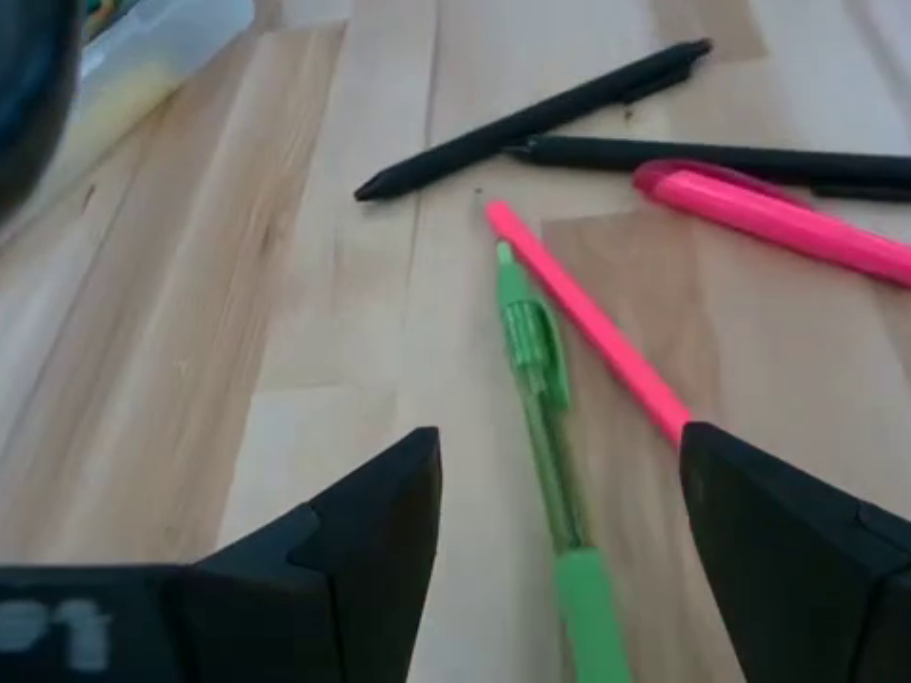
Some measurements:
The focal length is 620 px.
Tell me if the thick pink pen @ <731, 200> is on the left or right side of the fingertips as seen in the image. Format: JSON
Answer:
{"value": "right"}
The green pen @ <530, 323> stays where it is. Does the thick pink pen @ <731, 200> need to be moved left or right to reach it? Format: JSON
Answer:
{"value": "left"}
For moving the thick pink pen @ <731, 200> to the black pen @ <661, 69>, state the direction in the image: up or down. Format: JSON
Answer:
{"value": "up"}
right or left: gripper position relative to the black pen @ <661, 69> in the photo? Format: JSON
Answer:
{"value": "left"}
